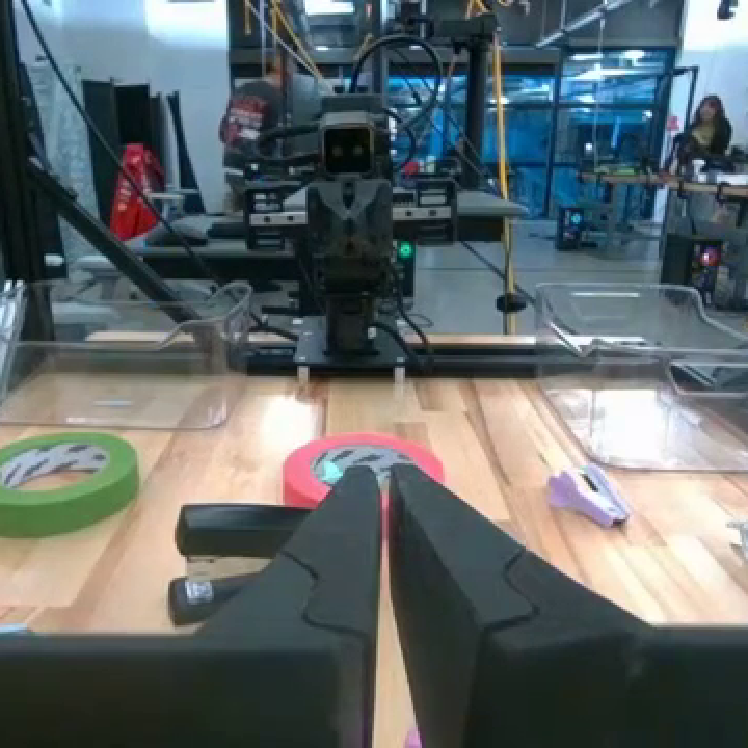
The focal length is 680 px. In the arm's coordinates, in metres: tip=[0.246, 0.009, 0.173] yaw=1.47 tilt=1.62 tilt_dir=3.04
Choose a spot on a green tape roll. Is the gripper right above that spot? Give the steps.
Green tape roll: at (15, 512)
Going straight down, the gripper lands: below the image
Gap right in the image ≈ -0.211 m
Gap up in the image ≈ 0.302 m
Image right, in the arm's axes = (cos(yaw), sin(yaw)) = (cos(1.47), sin(1.47)) = (0.101, 0.995)
Image up, in the arm's axes = (-sin(yaw), cos(yaw)) = (-0.995, 0.101)
Move = gap right * image right + gap up * image up = -0.211 * (0.101, 0.995) + 0.302 * (-0.995, 0.101) = (-0.322, -0.179) m
New position = tip + move = (0.246, 0.009) + (-0.322, -0.179) = (-0.076, -0.170) m
Distance to move = sqrt((-0.322)^2 + (-0.179)^2) = 0.368 m
Lined up (within 0.02 m)? 0.368 >= 0.02, so no
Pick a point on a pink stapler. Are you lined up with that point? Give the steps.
Pink stapler: at (582, 491)
Going straight down, the gripper lands: below the image
Gap right in the image ≈ 0.180 m
Gap up in the image ≈ 0.334 m
Image right, in the arm's axes = (cos(yaw), sin(yaw)) = (cos(1.47), sin(1.47)) = (0.101, 0.995)
Image up, in the arm's axes = (-sin(yaw), cos(yaw)) = (-0.995, 0.101)
Move = gap right * image right + gap up * image up = 0.180 * (0.101, 0.995) + 0.334 * (-0.995, 0.101) = (-0.314, 0.213) m
New position = tip + move = (0.246, 0.009) + (-0.314, 0.213) = (-0.068, 0.222) m
Distance to move = sqrt((-0.314)^2 + 0.213^2) = 0.379 m
Lined up (within 0.02 m)? 0.379 >= 0.02, so no
